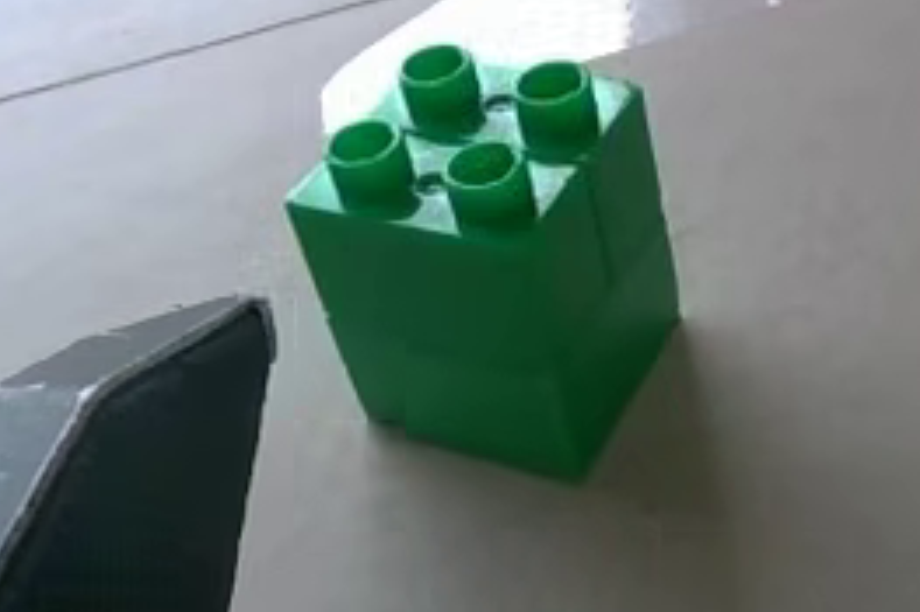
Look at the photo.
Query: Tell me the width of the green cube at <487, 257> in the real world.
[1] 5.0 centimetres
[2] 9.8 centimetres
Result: 1
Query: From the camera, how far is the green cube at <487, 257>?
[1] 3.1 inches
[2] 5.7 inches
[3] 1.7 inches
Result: 2
